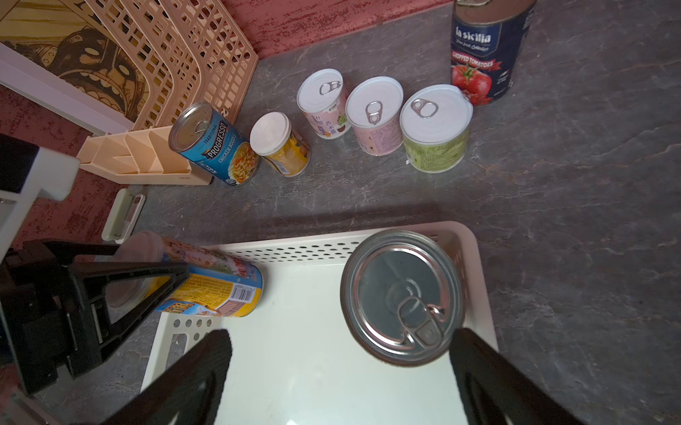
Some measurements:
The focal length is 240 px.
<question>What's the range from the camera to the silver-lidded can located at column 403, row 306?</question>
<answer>16.7 cm.</answer>
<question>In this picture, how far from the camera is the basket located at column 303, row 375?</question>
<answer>27.8 cm from the camera.</answer>
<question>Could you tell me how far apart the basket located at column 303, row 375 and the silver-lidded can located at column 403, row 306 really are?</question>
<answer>The distance is about 18.2 cm.</answer>
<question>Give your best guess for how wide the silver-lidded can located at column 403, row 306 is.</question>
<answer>8.5 cm</answer>
